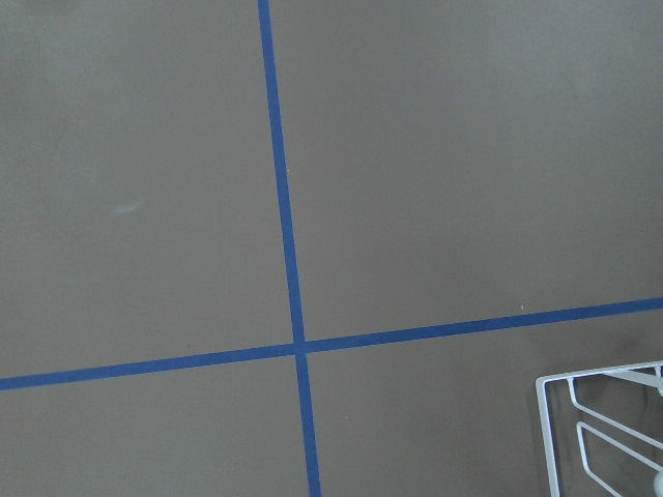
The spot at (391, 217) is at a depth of 17 in.
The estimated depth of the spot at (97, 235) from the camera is 17 in.
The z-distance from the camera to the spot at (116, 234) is 17 in.
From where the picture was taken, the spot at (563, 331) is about 17 in away.
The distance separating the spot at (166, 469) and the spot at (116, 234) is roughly 8 in.
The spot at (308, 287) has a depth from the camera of 17 in.
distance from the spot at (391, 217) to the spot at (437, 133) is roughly 4 in
